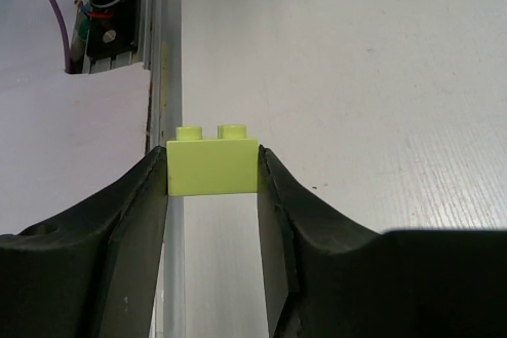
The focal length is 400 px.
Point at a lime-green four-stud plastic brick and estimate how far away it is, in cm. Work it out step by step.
Pixel: (204, 167)
Edges: (212, 139), (214, 194)
Span in the image = √((214 - 212)² + (194 - 139)²) = 55 px
Actual span ≈ 2.0 cm
Distance from the camera = focal length · actual span / span in the image = 400 · 2.0 / 55 = 14.5 cm
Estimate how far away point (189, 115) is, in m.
0.43
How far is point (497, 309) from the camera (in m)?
0.03
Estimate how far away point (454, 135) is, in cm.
33.6
